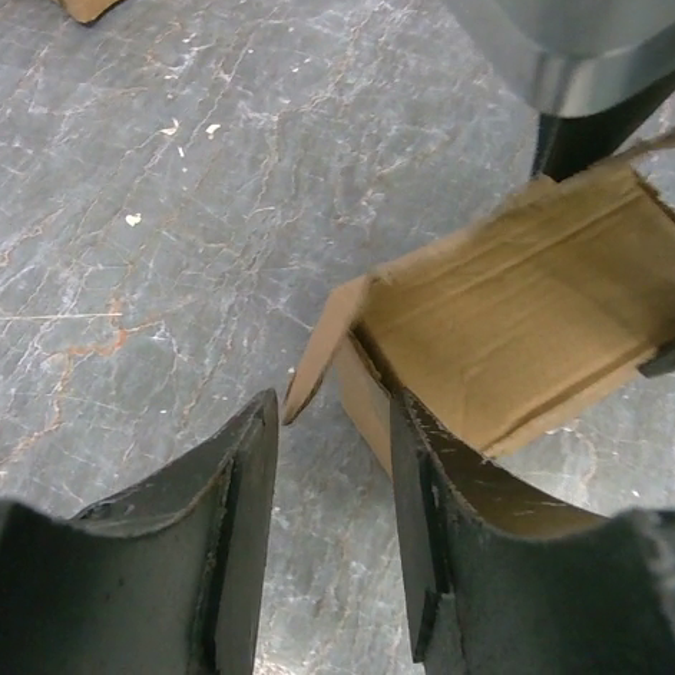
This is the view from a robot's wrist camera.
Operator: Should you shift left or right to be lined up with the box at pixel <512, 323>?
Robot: right
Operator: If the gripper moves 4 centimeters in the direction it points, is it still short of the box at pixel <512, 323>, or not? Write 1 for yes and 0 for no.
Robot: 0
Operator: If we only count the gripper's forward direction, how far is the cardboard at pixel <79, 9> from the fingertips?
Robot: 11.8 inches
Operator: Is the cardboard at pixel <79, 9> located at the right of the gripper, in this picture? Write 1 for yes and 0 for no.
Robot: 0
